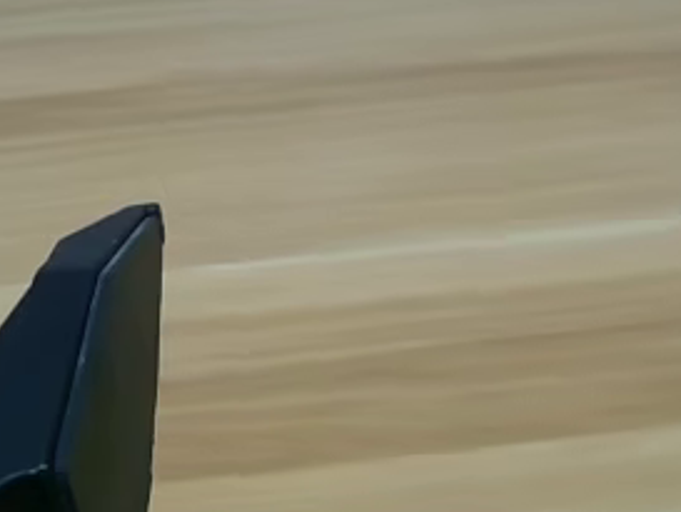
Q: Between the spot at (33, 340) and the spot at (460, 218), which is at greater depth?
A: the spot at (460, 218)
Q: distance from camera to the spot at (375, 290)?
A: 293 mm
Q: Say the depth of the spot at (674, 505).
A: 234 mm
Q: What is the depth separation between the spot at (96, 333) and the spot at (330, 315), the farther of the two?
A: 194 mm
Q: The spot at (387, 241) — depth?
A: 311 mm
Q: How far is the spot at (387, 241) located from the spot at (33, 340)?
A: 226 mm
